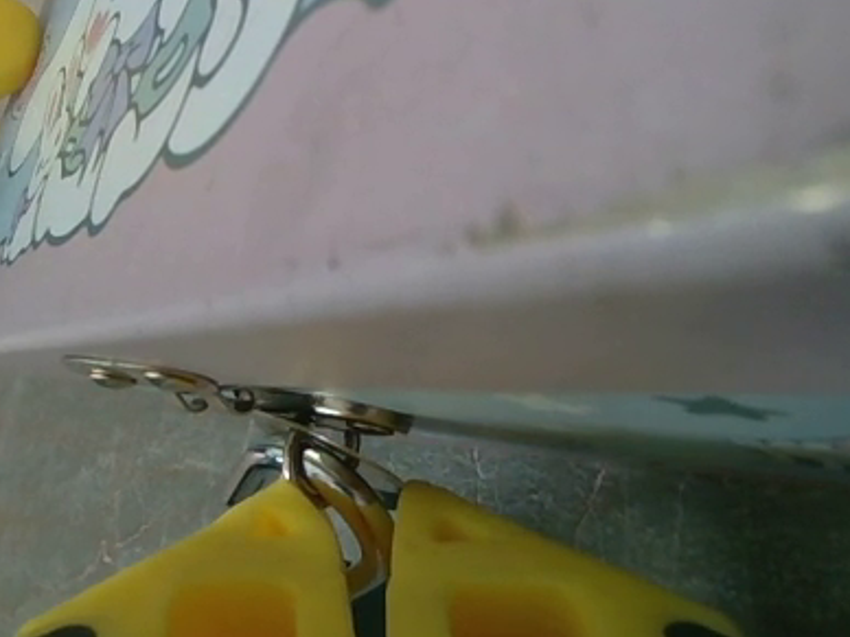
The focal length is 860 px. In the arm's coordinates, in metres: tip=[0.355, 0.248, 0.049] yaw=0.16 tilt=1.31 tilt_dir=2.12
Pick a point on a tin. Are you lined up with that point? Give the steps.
Tin: at (719, 64)
Where the gripper would land if lowered vertically: (595, 577)
Offset right in the picture: about 0.069 m
Offset up in the picture: about -0.007 m (as if seen from straight overhead; perspective puts the point's pixel above the landing spot)
Picture right, in the arm's axes = (cos(yaw), sin(yaw)) = (cos(0.16), sin(0.16)) = (0.987, 0.159)
Picture up, in the arm's axes = (-sin(yaw), cos(yaw)) = (-0.159, 0.987)
Move = offset right * picture right + offset up * picture up = 0.069 * (0.987, 0.159) + (-0.007) * (-0.159, 0.987) = (0.069, 0.004) m
Target = tip + move = (0.355, 0.248) + (0.069, 0.004) = (0.424, 0.252) m
Length of the move = sqrt(0.069^2 + 0.004^2) = 0.069 m
Lined up (within 0.02 m)? 0.069 >= 0.02, so no
